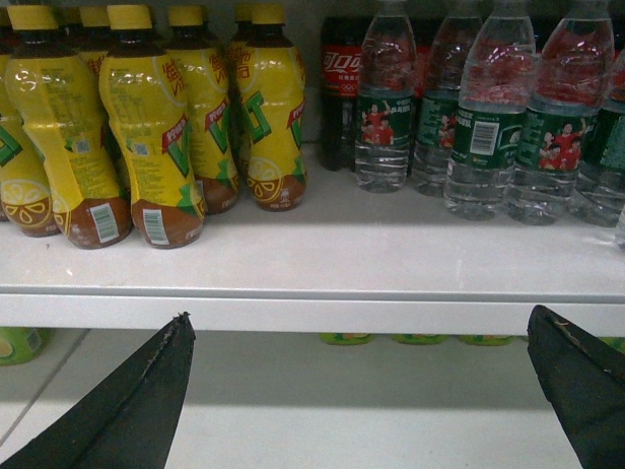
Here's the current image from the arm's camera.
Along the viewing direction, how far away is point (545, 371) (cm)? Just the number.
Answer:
9.3
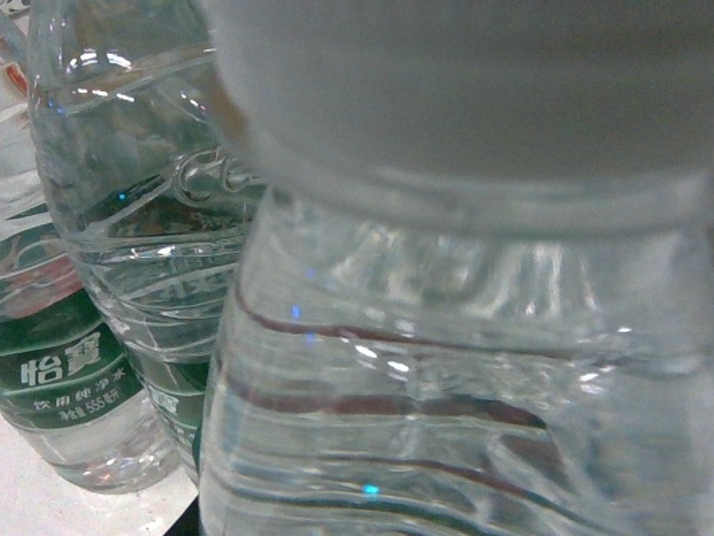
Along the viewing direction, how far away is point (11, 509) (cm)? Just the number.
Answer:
22.8
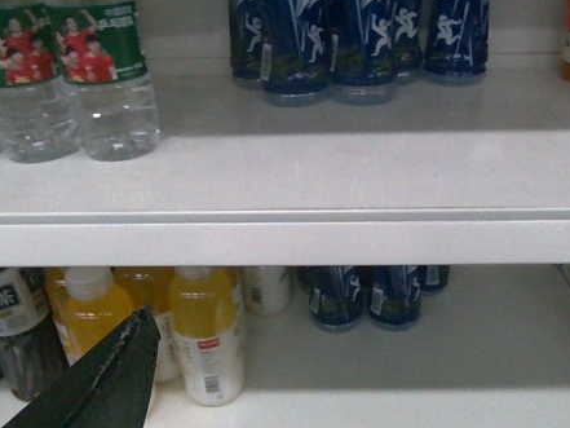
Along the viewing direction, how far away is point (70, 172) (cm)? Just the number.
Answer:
40.8
